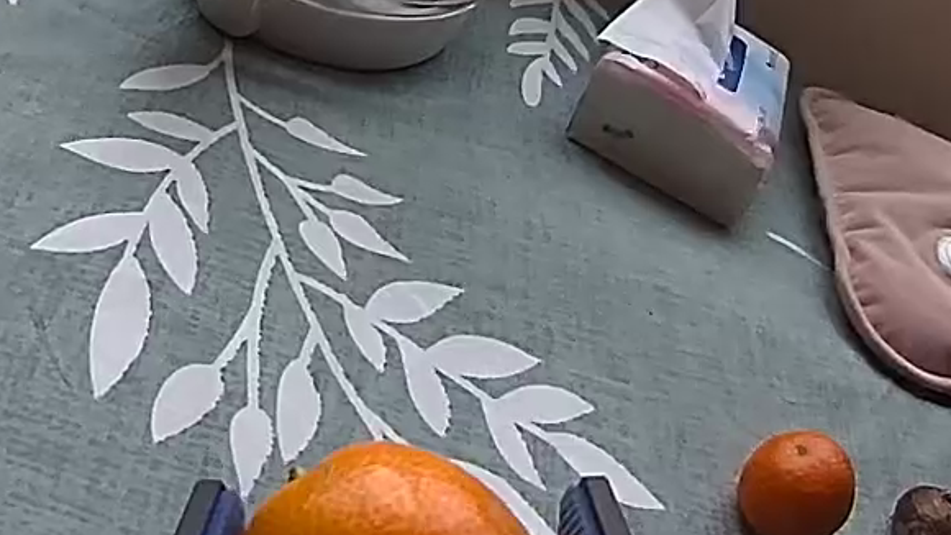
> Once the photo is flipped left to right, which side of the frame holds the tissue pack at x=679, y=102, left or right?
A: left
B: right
A: left
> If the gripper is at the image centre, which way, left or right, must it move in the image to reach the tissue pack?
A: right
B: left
A: right
